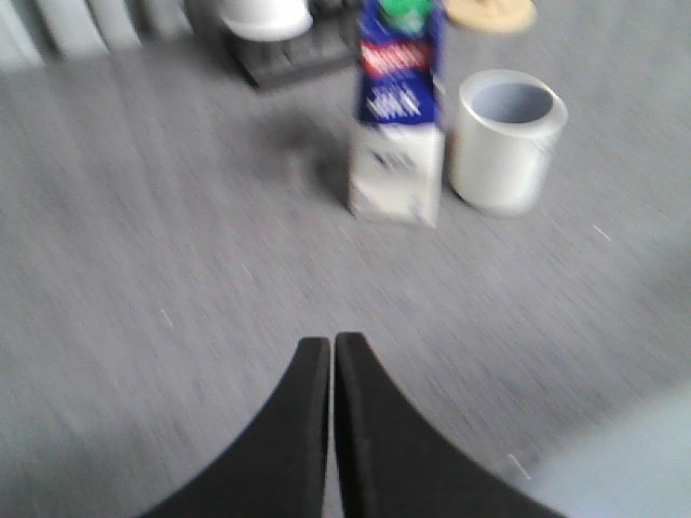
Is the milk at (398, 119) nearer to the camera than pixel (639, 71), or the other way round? milk at (398, 119)
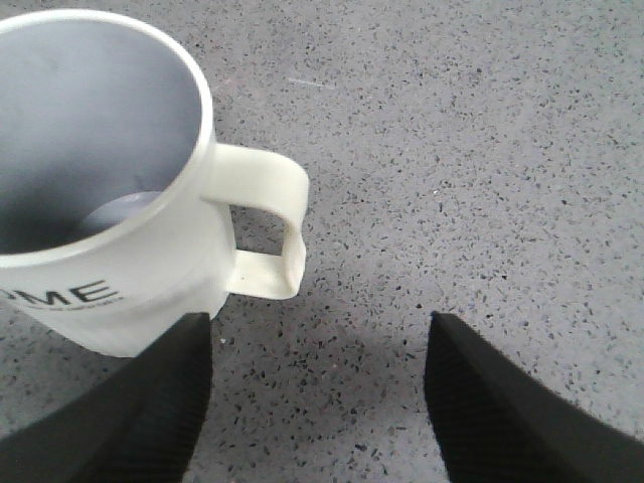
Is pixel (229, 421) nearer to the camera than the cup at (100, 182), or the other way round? pixel (229, 421)
